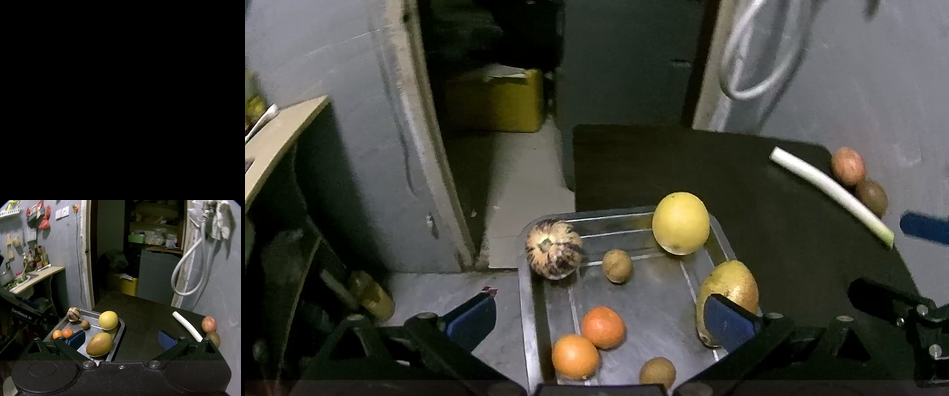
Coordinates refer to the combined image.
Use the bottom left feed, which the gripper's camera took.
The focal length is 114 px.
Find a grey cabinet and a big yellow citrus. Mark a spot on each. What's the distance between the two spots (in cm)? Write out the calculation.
Grey cabinet: at (156, 275), depth ≈ 106.0 cm
Big yellow citrus: at (108, 320), depth ≈ 32.7 cm
Gap across the image ≈ 50.1 cm
Depth gap = 106.0 − 32.7 = 73.3 cm
Total distance = √(gap across the image² + depth gap²) = √(50.1² + 73.3²) = 88.8 cm
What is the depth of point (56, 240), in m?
0.806
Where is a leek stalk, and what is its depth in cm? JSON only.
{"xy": [187, 326], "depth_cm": 34.5}
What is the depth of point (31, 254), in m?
0.854
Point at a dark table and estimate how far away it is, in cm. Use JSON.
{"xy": [144, 314], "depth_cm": 42.2}
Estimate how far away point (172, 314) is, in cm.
42.9
